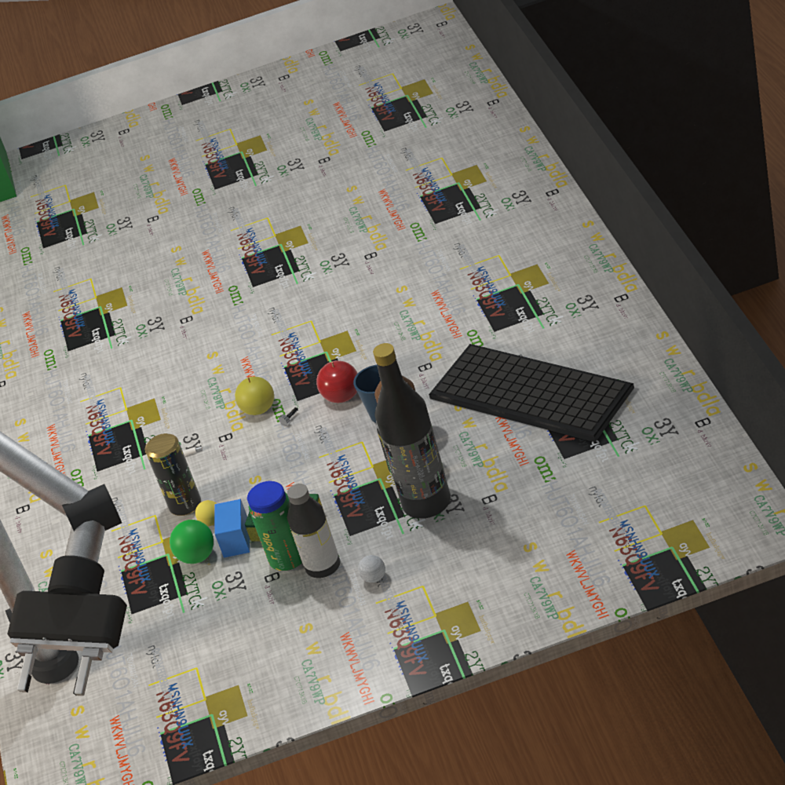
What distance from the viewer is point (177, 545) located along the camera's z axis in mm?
2868

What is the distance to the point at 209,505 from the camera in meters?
2.940

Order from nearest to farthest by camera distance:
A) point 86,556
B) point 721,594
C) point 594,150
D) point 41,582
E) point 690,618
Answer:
point 86,556
point 721,594
point 41,582
point 594,150
point 690,618

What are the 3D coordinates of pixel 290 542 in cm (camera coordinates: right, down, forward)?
(-14.9, 21.9, 281.5)

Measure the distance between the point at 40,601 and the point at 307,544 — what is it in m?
0.518

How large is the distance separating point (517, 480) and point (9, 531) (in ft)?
2.686

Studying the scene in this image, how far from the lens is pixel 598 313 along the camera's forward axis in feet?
10.323

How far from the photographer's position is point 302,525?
2757 mm

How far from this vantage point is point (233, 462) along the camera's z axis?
3062 millimetres

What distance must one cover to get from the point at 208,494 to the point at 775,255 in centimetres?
183.8

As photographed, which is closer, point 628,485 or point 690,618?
point 628,485

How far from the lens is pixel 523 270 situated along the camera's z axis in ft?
10.748

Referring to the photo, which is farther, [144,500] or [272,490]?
[144,500]

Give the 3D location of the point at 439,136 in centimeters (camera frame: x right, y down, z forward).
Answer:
(8.8, -48.6, 364.3)

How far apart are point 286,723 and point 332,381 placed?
0.648m

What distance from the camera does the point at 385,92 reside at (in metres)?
3.803

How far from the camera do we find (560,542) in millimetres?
2777
